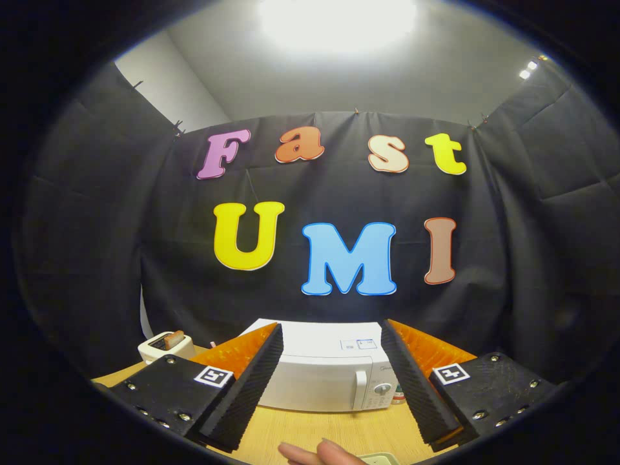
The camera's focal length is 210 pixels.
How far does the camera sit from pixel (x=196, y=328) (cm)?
74.1 centimetres
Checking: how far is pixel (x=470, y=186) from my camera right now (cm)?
72.5 centimetres
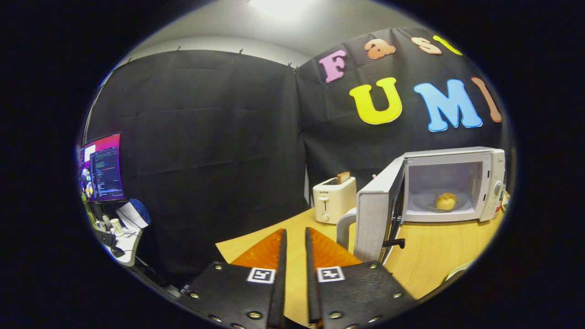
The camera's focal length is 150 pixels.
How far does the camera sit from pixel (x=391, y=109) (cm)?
59.2 centimetres
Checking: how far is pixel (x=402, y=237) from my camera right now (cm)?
30.0 centimetres
